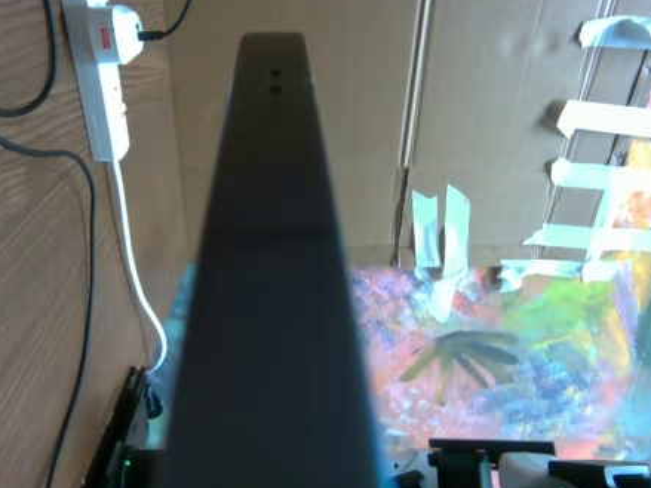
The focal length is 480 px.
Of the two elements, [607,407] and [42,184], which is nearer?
[42,184]

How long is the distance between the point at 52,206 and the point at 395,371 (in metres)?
0.948

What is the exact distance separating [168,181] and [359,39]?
415mm

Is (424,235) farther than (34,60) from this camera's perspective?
Yes

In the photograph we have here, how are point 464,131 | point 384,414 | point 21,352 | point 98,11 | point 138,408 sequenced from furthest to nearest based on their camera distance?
point 384,414 → point 464,131 → point 138,408 → point 98,11 → point 21,352

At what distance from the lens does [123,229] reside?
568mm

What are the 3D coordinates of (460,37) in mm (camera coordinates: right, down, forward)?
(234, -360, 869)

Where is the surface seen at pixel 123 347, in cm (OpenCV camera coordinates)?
(-25.6, 13.1, 58.8)

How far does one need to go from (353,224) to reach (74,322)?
64.9 cm

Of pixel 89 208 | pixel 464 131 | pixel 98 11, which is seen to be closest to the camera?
pixel 98 11

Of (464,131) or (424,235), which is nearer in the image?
(464,131)

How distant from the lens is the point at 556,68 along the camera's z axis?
2.990 ft

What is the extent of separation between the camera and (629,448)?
1.387 meters

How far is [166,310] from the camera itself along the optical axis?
803 mm

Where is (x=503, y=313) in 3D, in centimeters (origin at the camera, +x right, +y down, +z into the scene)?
(40.7, 16.1, 114.5)

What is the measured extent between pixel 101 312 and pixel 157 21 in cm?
48.5

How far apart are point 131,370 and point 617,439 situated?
52.91 inches

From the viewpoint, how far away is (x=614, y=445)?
1375 millimetres

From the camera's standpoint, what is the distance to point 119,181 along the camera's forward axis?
21.16 inches

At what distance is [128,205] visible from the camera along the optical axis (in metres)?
0.603

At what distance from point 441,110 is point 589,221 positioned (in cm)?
41.7

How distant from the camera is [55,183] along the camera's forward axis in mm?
411

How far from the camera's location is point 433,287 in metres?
1.097
